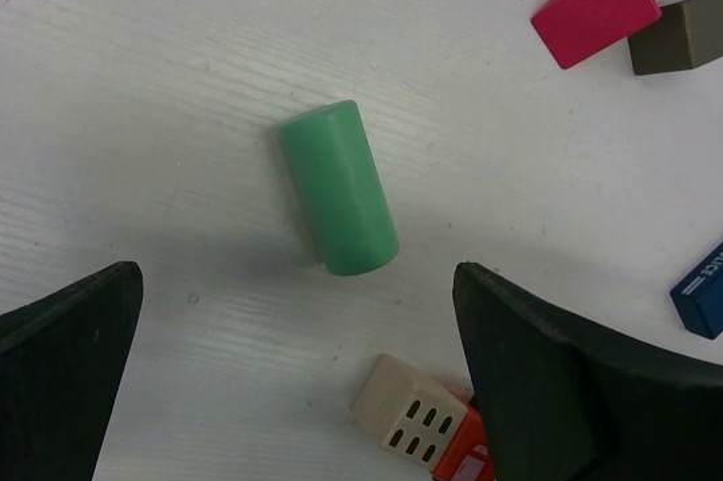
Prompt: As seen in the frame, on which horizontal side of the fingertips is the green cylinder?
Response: right

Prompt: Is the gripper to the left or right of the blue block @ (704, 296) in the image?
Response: left

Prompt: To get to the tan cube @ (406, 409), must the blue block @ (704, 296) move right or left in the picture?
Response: left

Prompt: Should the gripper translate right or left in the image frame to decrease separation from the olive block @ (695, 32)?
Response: right

